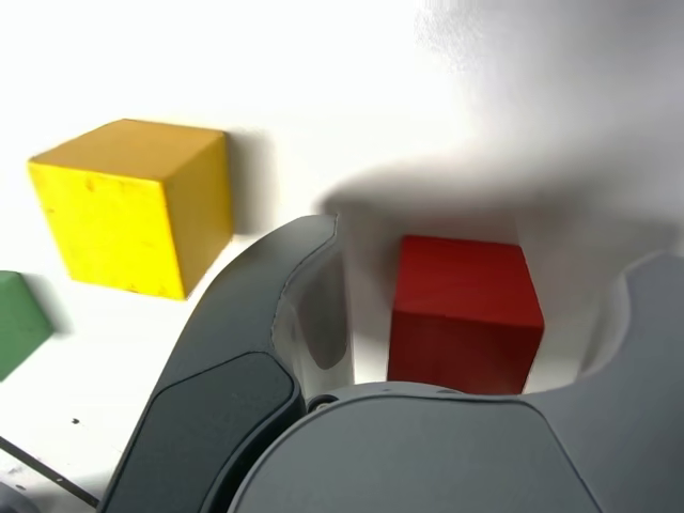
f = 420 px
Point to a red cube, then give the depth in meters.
(462,310), 0.113 m

